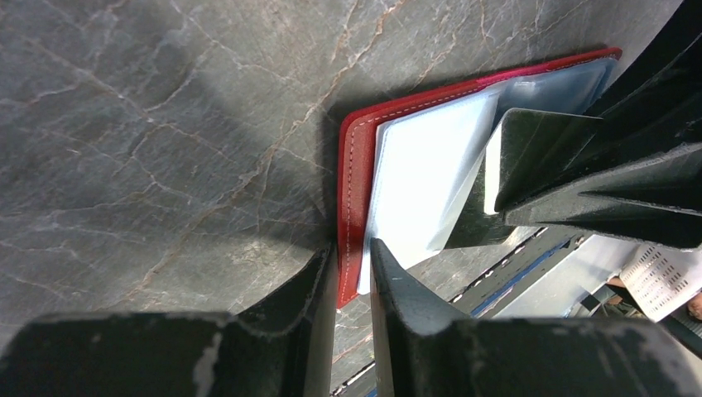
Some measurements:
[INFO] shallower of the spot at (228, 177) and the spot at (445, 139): The spot at (228, 177)
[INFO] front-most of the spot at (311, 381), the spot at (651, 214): The spot at (311, 381)
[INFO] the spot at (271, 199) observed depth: 12 cm
